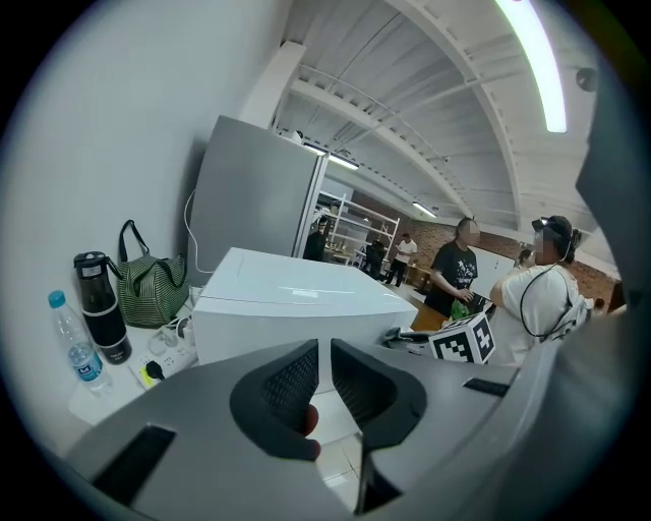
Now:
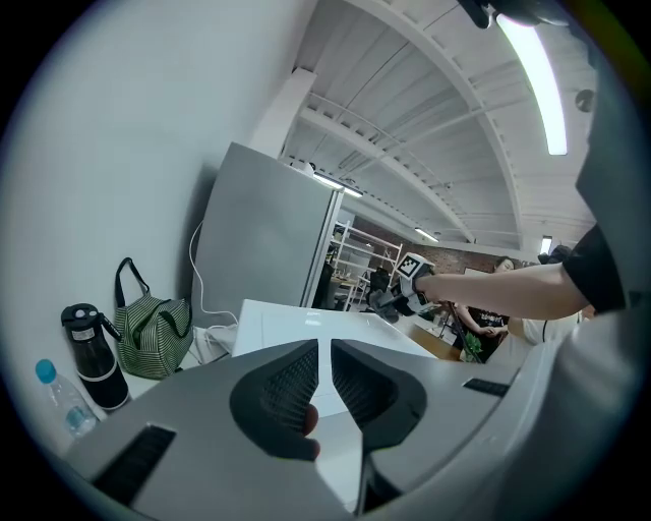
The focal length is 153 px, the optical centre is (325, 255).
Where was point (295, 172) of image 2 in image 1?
[283, 141]
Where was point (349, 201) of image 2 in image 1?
[344, 174]
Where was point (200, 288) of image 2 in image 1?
[195, 250]
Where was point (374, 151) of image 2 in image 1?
[369, 121]
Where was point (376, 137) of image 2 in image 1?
[371, 108]
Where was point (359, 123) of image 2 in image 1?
[353, 94]
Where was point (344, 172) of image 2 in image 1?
[339, 144]
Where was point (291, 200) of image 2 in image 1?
[277, 167]
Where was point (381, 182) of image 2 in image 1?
[378, 154]
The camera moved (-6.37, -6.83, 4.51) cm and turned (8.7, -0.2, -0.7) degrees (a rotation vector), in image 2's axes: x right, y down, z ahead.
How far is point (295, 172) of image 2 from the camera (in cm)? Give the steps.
Same point in image 1: (283, 141)
Lens distortion: too large to triangulate
Depth by eye ≈ 62.6 cm
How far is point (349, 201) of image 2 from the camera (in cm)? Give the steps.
Same point in image 1: (344, 174)
Lens distortion: small
Without the rotation = (344, 174) rotated by (-8.7, 0.2, 0.7) degrees = (344, 202)
Parallax in x = 344 − 349 = -5 px, too small to triangulate
Depth by eye ≈ 322.9 cm
